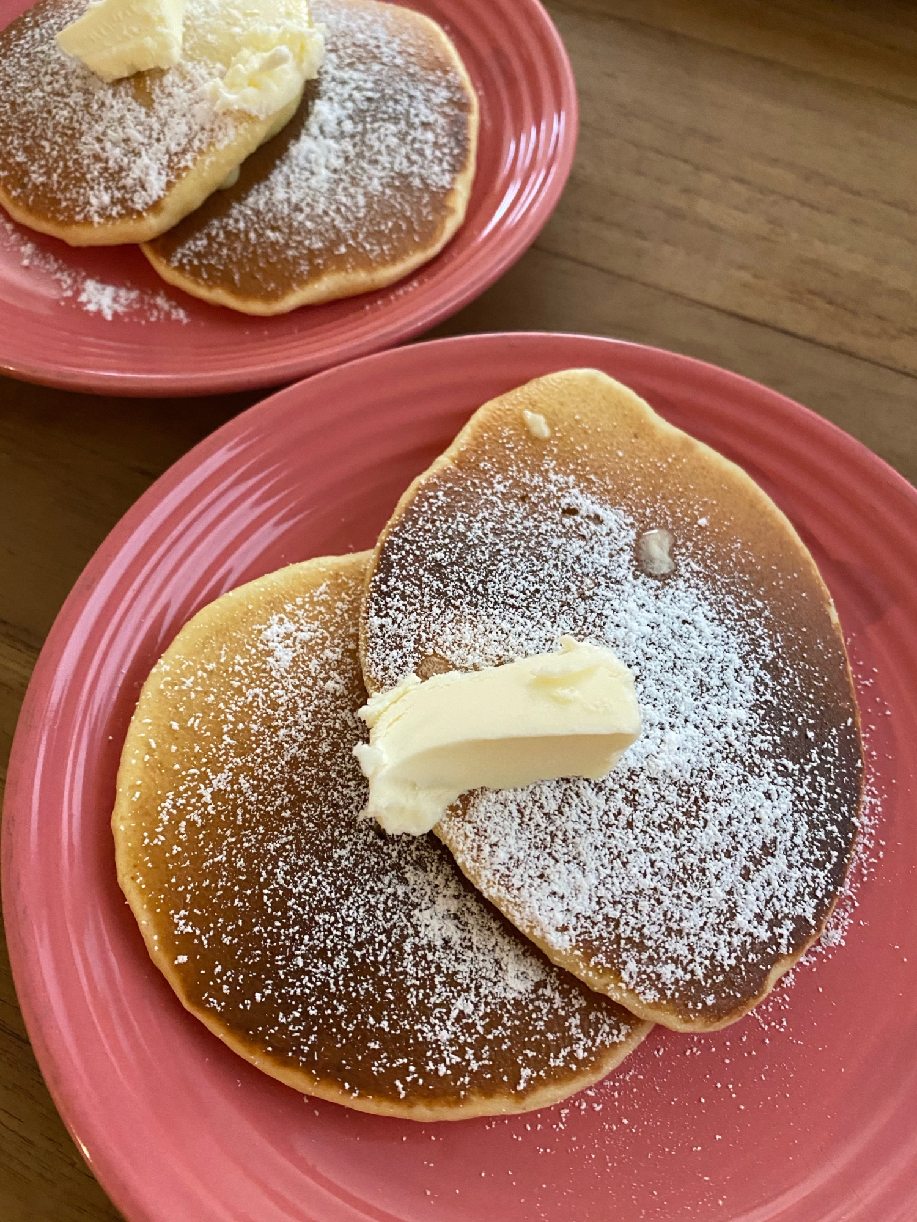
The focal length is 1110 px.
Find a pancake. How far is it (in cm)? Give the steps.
Location: (704, 688)
Opposite edges: (518, 390), (753, 1001)
Size in the image = sqrt((753 - 518)**2 + (1001 - 390)**2) = 655 px
Real size ~ 14.8 cm
Distance = focal length * real size / size in the image = 1110 * 14.8 / 655 = 25.1 cm
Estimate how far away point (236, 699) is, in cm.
24.9
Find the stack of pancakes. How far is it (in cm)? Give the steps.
Location: (516, 865)
Opposite edges: (186, 1006), (803, 547)
Size in the image = sqrt((803 - 186)**2 + (1006 - 547)**2) = 769 px
Real size ~ 16.7 cm
Distance = focal length * real size / size in the image = 1110 * 16.7 / 769 = 24.1 cm
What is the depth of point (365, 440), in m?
0.28
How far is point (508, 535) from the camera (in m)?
0.26
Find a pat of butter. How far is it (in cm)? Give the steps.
Location: (495, 732)
Opposite edges: (363, 771), (632, 690)
Size in the image = sqrt((632 - 363)**2 + (771 - 690)**2) = 281 px
Real size ~ 5.8 cm
Distance = focal length * real size / size in the image = 1110 * 5.8 / 281 = 22.9 cm
